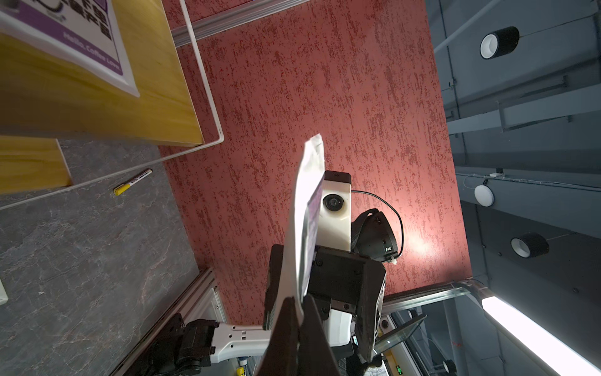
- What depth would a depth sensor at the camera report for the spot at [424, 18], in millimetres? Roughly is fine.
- 662 millimetres.
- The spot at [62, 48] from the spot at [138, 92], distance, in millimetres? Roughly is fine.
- 61 millimetres.
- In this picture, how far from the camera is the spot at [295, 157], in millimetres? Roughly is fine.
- 733 millimetres.
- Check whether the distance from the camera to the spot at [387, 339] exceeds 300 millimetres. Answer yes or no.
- Yes.
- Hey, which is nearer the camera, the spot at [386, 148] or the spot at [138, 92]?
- The spot at [138, 92].
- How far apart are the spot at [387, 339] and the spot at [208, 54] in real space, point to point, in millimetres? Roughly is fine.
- 1007 millimetres.
